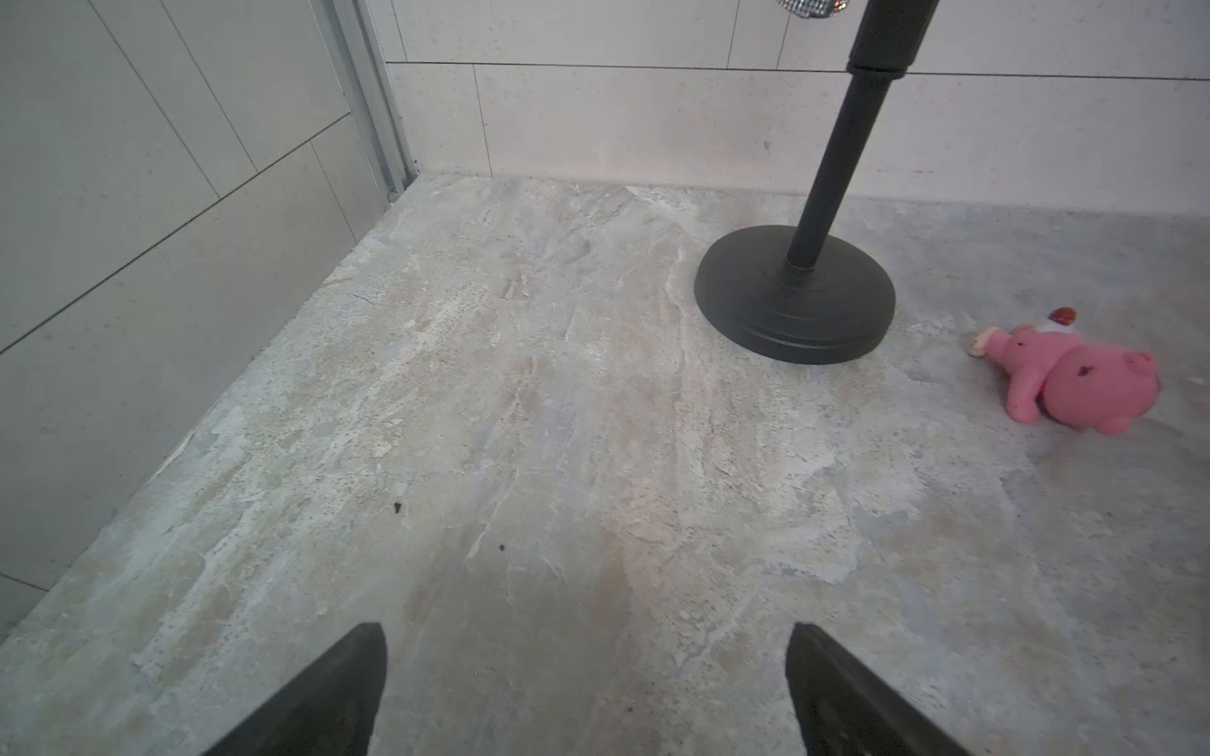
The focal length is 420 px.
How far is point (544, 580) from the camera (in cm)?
16.7
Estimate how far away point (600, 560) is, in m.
0.171
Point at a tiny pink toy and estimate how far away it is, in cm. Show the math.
Location: (1069, 379)
Edge pixels: (1057, 420), (1072, 309)
Apparent span = √((1072 - 1057)² + (420 - 309)²) = 112 px
Actual span ≈ 5.0 cm
Depth = focal length × actual span / apparent span = 420 × 5.0 / 112 = 18.8 cm
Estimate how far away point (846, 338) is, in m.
0.226
